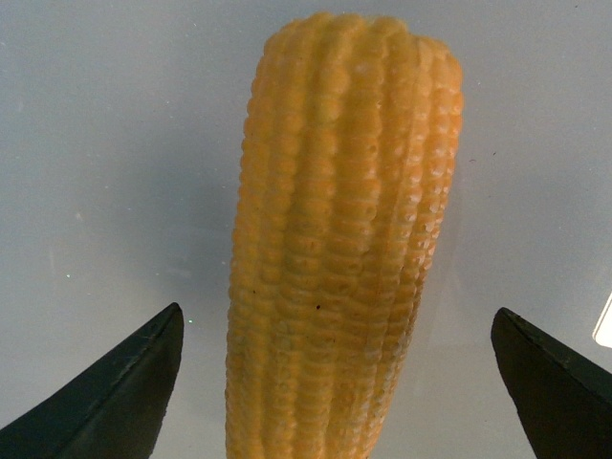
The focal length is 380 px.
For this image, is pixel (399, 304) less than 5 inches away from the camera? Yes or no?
Yes
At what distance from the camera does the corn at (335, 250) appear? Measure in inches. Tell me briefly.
Approximately 3.1 inches.
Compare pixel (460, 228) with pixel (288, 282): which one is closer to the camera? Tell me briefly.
Pixel (288, 282), I think.
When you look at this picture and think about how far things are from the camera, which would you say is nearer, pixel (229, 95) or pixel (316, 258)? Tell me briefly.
Pretty sure it's pixel (316, 258).
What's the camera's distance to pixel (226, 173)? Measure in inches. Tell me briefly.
It's 5.2 inches away.
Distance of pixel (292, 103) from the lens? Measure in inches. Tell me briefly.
The depth is 3.0 inches.
